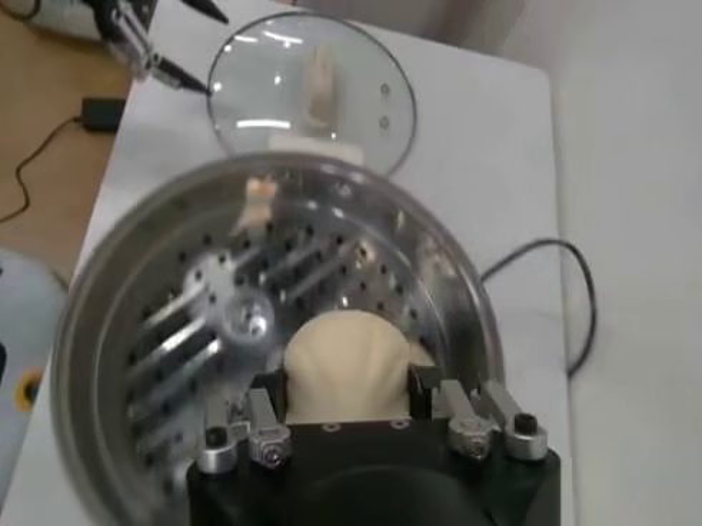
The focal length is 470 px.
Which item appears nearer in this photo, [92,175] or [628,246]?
[628,246]

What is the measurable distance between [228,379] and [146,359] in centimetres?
6.4

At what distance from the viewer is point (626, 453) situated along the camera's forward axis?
495 millimetres

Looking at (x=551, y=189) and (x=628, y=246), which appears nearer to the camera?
(x=628, y=246)

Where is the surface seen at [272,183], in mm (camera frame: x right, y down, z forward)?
(-64, -63, 377)

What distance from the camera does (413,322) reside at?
401 mm

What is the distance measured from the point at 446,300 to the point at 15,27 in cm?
165.6

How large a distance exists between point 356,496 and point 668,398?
1.485 ft

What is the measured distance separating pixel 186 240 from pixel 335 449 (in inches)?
11.17

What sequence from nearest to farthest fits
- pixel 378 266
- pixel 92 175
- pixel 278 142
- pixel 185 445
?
pixel 185 445
pixel 378 266
pixel 278 142
pixel 92 175

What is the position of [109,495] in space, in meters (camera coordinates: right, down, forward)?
(-0.151, 0.145, 0.281)

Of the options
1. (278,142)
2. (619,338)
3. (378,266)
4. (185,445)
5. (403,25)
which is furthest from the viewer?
(403,25)

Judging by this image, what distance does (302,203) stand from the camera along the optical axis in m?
0.407

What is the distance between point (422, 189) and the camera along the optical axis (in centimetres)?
63.2

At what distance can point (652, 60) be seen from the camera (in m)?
0.557

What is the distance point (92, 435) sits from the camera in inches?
11.82

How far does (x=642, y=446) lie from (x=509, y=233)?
0.289 m

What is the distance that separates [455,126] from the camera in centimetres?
67.3

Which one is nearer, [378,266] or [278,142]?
[378,266]

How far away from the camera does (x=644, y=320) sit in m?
0.502

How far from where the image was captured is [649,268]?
0.507 meters

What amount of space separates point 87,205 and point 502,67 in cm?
108.4

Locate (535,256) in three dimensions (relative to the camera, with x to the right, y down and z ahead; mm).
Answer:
(246, -8, 644)
